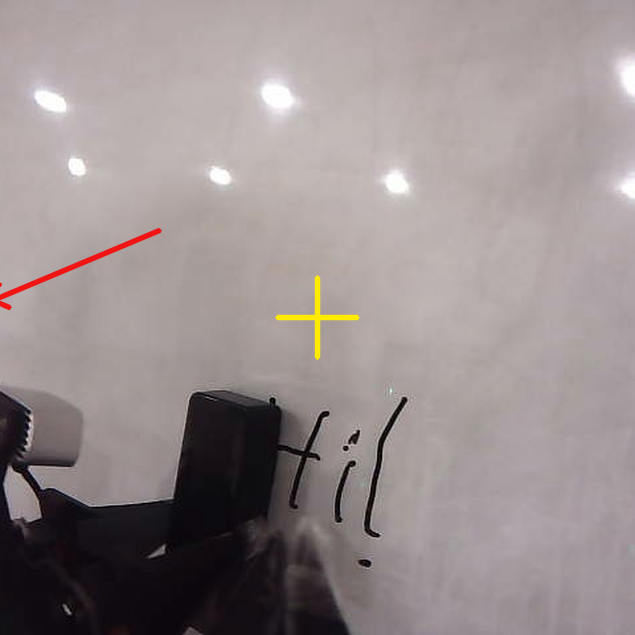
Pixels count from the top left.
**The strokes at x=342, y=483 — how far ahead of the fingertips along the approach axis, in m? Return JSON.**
{"value_m": 0.173}

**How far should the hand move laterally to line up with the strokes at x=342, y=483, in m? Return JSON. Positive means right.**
{"right_m": 0.012}

